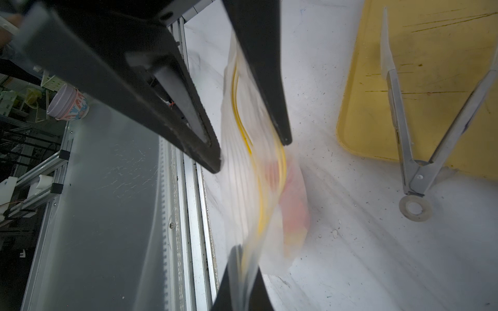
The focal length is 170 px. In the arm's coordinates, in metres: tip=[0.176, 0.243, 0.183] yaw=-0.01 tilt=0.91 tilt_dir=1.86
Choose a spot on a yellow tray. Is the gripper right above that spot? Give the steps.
Yellow tray: at (443, 34)
Spot straight below the gripper: (286, 242)
Gap right in the picture ≈ 0.238 m
Gap up in the picture ≈ 0.247 m
Picture right, in the arm's axes = (cos(yaw), sin(yaw)) = (cos(-0.01), sin(-0.01)) = (1.000, -0.010)
Picture up, in the arm's axes = (-sin(yaw), cos(yaw)) = (0.010, 1.000)
Move = gap right * picture right + gap up * picture up = 0.238 * (1.000, -0.010) + 0.247 * (0.010, 1.000) = (0.240, 0.245) m
New position = tip + move = (0.176, 0.243) + (0.240, 0.245) = (0.416, 0.488) m
Length of the move = sqrt(0.240^2 + 0.245^2) = 0.343 m
Lined up (within 0.02 m)? 0.343 >= 0.02, so no
